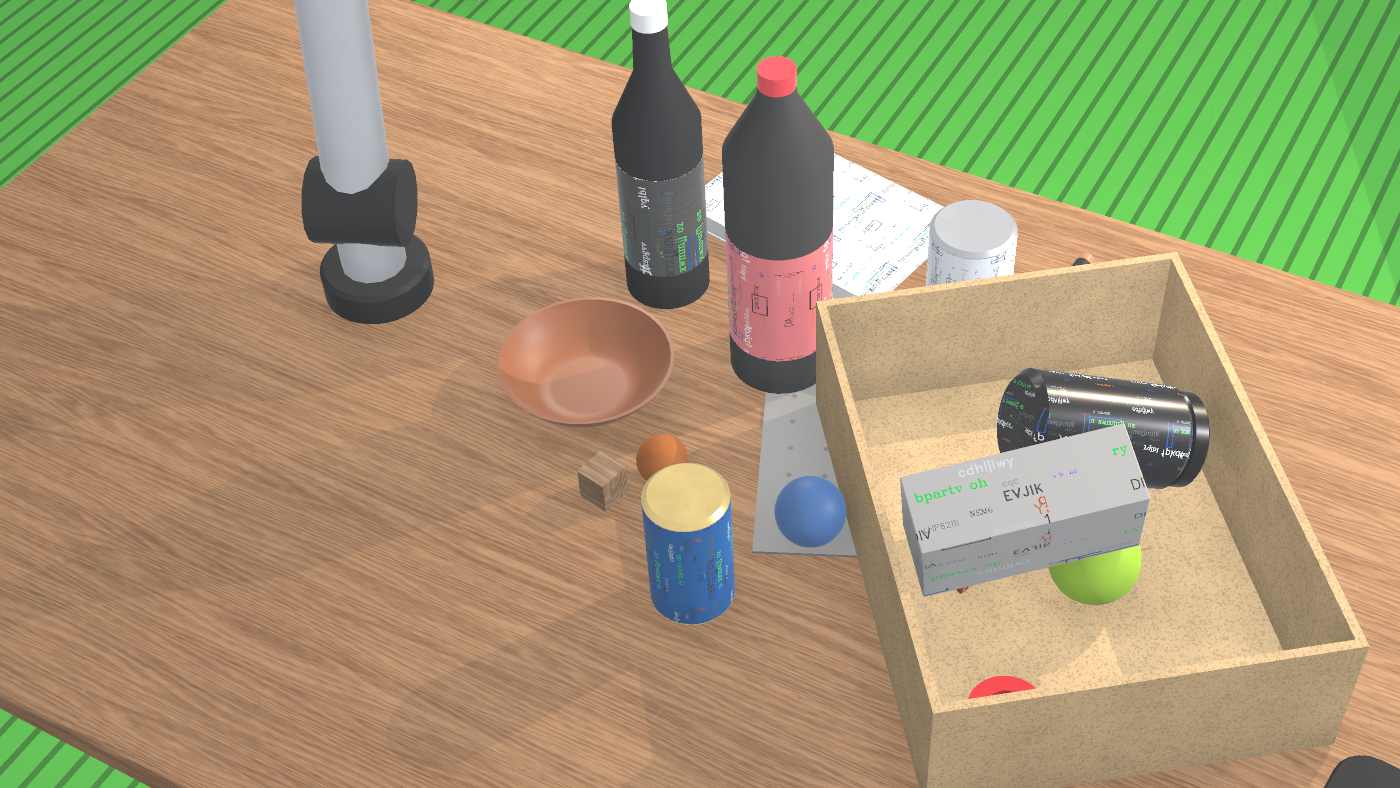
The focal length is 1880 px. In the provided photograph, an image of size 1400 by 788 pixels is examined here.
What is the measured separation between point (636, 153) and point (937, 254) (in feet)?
0.88

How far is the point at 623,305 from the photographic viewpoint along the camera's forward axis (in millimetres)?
1648

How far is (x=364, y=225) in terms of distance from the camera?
63.77 inches

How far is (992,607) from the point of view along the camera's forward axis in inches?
56.86

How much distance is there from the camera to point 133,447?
1.60 meters

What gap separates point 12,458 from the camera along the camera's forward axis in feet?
5.25

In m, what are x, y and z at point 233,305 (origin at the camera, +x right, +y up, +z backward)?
(-0.427, 0.081, -1.720)

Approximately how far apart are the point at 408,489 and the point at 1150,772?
0.63m

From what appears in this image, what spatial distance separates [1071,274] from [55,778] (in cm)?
156.9

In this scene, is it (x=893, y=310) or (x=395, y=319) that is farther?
(x=395, y=319)

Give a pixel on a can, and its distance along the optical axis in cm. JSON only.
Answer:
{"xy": [689, 543], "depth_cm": 137.4}

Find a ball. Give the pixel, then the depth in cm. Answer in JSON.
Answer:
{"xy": [810, 511], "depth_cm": 145.6}

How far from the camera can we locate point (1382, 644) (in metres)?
1.41

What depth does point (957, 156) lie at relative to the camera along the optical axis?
321.1cm

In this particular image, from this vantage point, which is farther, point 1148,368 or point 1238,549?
point 1148,368

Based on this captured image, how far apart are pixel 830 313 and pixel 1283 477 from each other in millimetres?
374

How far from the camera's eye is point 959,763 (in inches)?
50.91

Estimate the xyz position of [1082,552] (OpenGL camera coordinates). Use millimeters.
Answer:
(280, -116, -1376)

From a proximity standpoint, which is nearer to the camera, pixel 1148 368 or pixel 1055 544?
pixel 1055 544
